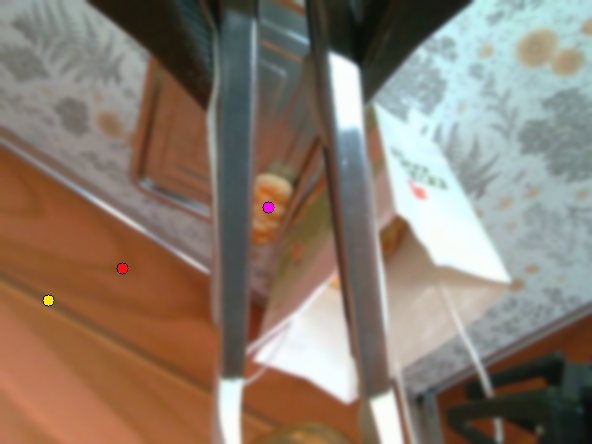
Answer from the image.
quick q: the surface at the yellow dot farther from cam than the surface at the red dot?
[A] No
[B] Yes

A

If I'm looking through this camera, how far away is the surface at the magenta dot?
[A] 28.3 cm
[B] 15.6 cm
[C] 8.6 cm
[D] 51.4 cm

D

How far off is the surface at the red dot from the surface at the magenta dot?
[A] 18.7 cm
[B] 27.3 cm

B

